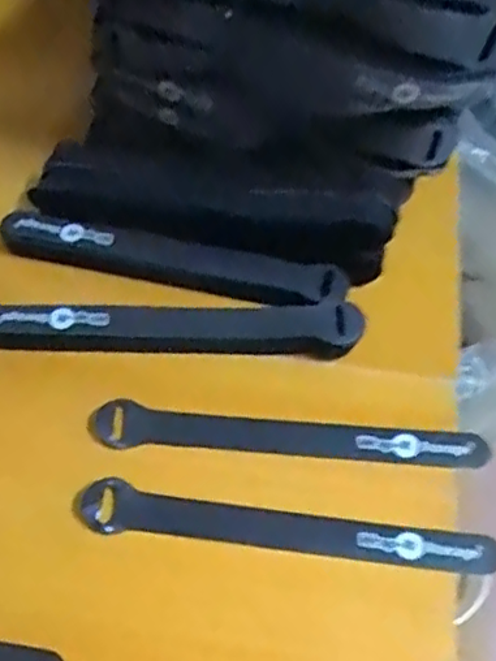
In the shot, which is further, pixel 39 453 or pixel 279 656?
pixel 39 453

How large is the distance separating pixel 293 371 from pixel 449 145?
14.8 centimetres

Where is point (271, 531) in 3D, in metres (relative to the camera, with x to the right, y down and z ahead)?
(0.012, 0.099, 0.354)

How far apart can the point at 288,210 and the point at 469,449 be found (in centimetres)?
16.3

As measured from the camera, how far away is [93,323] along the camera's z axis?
403 mm

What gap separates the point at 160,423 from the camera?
1.252 ft

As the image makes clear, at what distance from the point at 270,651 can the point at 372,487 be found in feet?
0.31

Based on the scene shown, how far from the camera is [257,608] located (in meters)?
0.33

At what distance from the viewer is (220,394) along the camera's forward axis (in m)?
0.39

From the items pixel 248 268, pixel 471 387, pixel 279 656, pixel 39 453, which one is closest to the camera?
pixel 279 656

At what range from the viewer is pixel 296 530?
1.162 ft

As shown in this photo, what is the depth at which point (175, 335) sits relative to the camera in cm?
40.1

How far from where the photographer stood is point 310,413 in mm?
382

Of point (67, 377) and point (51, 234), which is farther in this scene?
point (51, 234)

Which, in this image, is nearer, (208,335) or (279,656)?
(279,656)

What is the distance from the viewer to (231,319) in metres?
0.40

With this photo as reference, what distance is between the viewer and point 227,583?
1.106ft

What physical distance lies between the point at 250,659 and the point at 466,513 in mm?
957

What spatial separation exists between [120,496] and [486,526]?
0.95 m

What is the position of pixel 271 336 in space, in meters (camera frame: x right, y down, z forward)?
(0.013, 0.004, 0.398)

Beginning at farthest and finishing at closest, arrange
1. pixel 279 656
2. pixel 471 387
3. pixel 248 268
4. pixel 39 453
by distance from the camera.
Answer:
pixel 471 387 → pixel 248 268 → pixel 39 453 → pixel 279 656

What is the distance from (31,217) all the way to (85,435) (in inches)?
5.83

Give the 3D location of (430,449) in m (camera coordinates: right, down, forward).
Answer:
(0.095, 0.062, 0.378)
